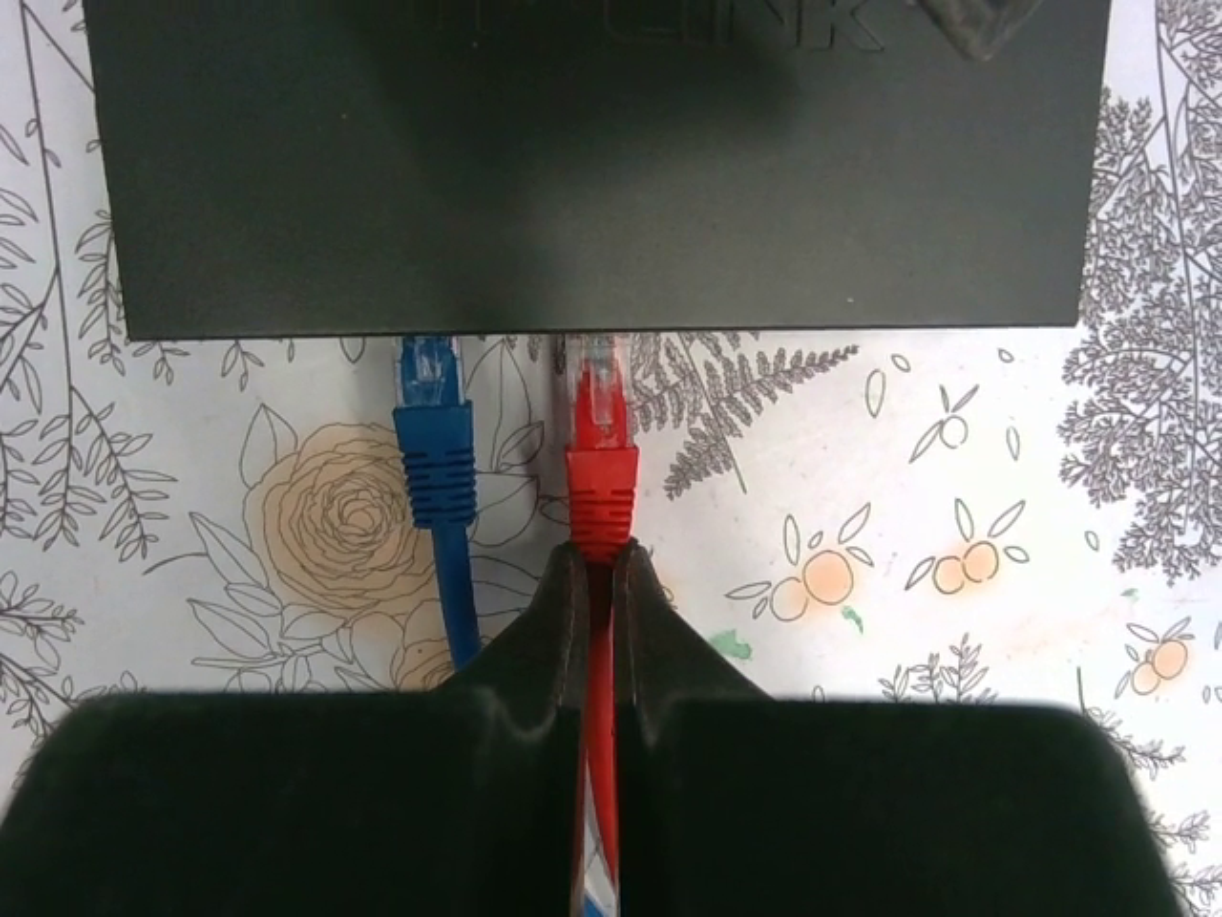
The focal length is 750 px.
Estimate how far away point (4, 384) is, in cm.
13.1
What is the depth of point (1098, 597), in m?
0.18
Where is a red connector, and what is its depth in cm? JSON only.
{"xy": [600, 457], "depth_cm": 13.4}
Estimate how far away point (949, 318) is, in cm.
12.9
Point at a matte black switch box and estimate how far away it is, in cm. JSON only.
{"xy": [333, 167], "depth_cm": 11.1}
